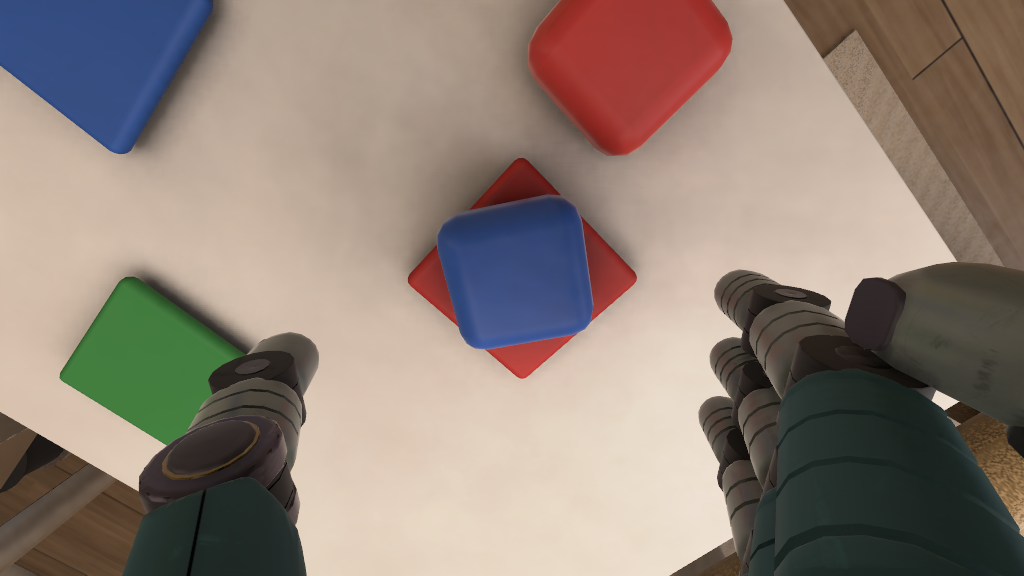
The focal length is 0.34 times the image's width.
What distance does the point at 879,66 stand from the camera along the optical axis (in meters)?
0.94

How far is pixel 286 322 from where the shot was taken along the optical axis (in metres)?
0.32

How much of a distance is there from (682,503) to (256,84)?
522 mm

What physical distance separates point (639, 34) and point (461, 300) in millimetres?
182

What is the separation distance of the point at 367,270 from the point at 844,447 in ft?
0.98

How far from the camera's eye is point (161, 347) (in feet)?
1.01

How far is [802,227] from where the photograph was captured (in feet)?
0.94

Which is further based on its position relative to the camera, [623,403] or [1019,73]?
[1019,73]

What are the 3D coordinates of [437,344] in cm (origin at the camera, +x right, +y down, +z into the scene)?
(-6.5, 4.9, 32.6)

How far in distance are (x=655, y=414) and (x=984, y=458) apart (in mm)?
772

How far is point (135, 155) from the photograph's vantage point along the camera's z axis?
10.91 inches

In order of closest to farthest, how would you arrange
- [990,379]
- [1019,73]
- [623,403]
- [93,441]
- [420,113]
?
[990,379] < [420,113] < [623,403] < [93,441] < [1019,73]

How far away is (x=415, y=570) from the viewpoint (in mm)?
422

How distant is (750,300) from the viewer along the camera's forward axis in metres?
0.15

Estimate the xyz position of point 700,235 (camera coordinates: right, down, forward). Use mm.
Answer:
(147, -41, 291)

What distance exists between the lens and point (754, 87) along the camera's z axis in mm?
256

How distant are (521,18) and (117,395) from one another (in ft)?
1.47

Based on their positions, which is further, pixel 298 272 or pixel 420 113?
pixel 298 272

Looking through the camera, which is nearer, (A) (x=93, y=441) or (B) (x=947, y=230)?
(A) (x=93, y=441)

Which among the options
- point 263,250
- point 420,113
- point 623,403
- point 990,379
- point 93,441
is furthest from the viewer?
point 93,441

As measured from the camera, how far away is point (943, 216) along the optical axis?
1.05 m

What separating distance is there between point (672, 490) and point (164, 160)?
528mm

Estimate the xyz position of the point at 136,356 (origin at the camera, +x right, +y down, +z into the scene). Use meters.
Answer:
(-0.313, 0.057, 0.310)
